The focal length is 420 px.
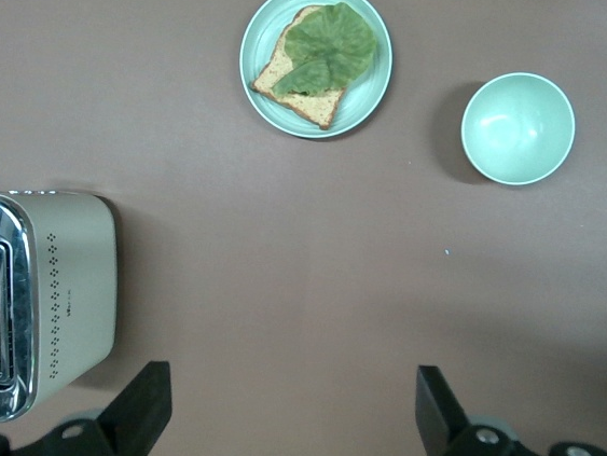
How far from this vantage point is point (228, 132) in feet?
1.93

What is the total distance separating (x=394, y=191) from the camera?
1.873 ft

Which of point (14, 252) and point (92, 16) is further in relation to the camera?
point (92, 16)

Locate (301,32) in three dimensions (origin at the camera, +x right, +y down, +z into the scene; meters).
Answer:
(-0.003, -0.252, 0.539)

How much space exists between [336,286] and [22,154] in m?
0.49

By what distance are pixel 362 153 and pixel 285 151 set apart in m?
0.11

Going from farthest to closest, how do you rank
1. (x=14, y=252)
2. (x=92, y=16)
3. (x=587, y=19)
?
(x=92, y=16) → (x=587, y=19) → (x=14, y=252)

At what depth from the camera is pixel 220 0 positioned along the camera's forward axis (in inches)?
22.57

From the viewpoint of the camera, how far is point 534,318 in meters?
0.56

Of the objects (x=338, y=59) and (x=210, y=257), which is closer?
(x=338, y=59)

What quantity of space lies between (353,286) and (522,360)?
0.26 metres

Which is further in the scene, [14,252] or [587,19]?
[587,19]

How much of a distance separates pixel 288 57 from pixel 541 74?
0.34 meters

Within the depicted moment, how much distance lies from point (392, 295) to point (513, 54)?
0.36m

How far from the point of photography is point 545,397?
571 millimetres

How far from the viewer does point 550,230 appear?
1.815 ft

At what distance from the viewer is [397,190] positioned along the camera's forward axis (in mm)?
570

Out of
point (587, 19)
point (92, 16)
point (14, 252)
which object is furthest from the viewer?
point (92, 16)

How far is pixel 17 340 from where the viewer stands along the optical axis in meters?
0.46

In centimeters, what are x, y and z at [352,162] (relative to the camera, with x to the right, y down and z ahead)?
(6.7, -9.0, 57.4)

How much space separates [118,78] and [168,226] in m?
0.22

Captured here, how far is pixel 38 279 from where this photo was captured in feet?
1.49

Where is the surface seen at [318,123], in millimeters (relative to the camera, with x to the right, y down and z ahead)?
(20, -138, 553)
